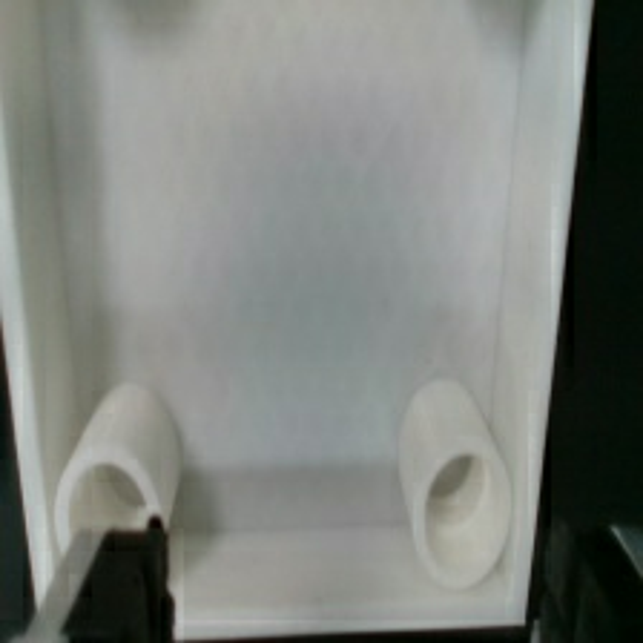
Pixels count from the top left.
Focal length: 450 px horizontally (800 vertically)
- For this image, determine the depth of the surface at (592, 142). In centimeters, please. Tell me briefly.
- Around 16 centimetres.
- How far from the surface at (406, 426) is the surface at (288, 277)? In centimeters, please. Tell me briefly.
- Approximately 5 centimetres.
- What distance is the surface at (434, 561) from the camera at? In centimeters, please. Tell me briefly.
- The depth is 15 centimetres.
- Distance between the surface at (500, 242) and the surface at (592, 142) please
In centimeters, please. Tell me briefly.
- About 4 centimetres apart.
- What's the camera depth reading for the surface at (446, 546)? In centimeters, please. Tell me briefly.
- 16 centimetres.
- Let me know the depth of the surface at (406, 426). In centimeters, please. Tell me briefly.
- The camera is 17 centimetres from the surface at (406, 426).
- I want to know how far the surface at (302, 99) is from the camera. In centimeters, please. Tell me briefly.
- 15 centimetres or so.
